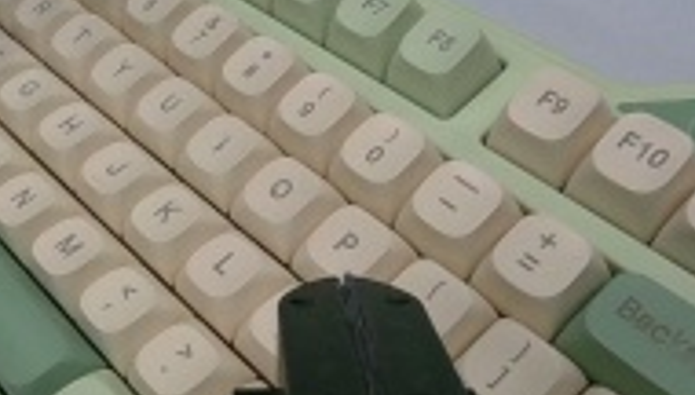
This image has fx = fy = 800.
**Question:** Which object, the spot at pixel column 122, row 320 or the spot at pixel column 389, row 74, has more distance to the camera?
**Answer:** the spot at pixel column 389, row 74

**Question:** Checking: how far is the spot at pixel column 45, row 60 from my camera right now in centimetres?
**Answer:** 20.1 cm

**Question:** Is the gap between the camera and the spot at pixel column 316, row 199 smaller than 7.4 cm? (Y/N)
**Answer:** N

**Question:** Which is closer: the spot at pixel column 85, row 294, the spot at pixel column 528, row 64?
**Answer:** the spot at pixel column 85, row 294

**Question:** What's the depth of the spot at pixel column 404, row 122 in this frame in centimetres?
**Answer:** 16.0 cm

